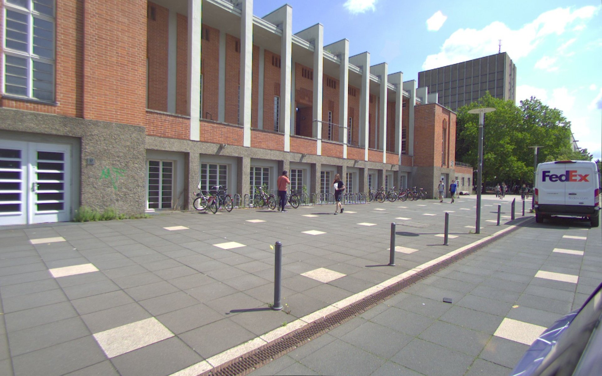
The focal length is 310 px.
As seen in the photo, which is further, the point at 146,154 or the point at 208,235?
the point at 146,154

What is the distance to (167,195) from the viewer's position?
1433 centimetres

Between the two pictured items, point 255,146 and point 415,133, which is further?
point 415,133

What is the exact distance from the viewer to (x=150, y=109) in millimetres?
12855

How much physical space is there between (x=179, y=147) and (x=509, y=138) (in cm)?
5747

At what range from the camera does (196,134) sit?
14.4 m

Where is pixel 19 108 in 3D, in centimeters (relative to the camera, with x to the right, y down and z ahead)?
(-760, -199, 853)

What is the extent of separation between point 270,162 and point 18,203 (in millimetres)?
11593

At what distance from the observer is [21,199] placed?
8.81 meters

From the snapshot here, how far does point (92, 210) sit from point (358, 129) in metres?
22.9

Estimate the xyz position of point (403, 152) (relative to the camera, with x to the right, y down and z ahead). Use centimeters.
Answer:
(1106, -321, 3248)

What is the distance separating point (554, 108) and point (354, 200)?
57.9 meters

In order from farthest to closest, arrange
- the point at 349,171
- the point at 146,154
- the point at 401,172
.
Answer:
the point at 401,172
the point at 349,171
the point at 146,154

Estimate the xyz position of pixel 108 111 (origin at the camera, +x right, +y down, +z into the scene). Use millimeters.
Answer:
(-6068, -2281, 10041)

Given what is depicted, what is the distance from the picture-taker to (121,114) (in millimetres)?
10283

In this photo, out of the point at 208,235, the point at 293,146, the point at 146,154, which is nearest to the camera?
the point at 208,235

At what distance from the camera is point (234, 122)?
1883 centimetres

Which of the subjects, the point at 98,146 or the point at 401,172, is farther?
the point at 401,172

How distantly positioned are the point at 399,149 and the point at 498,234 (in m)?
20.2

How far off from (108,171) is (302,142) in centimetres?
1162

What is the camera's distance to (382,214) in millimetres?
14245

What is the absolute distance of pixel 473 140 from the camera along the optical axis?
59067 mm

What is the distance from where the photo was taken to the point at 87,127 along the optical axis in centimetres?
959
